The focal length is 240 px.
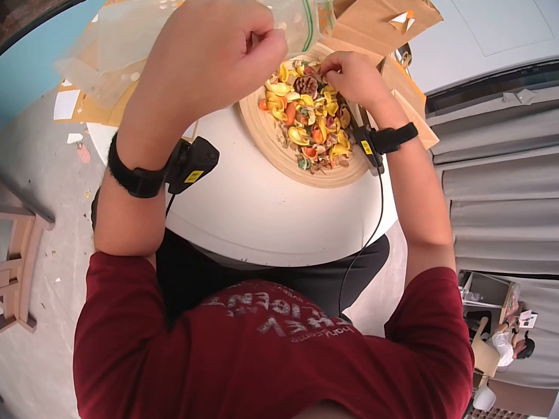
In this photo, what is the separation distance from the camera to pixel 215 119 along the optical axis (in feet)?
1.10

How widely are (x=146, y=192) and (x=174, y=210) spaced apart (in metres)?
0.13

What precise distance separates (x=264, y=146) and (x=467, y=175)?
215.1 cm

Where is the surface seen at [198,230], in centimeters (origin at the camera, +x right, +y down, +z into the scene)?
(-11.9, 3.1, 32.7)

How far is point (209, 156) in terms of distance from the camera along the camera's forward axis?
0.687 ft

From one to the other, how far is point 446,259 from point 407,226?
0.284 ft

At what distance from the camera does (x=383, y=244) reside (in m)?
0.60

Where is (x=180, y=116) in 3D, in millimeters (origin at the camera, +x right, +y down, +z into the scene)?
(-65, -61, 136)

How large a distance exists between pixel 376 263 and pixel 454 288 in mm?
355

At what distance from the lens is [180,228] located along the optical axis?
31.3cm

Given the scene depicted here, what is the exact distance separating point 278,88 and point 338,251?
315 mm

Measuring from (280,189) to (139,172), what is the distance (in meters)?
0.25

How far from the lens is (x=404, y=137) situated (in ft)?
0.93

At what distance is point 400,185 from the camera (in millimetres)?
326

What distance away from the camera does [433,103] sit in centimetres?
175.0

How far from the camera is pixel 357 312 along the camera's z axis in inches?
50.47

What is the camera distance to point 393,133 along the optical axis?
289mm

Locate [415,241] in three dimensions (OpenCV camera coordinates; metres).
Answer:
(0.216, 0.050, 0.324)
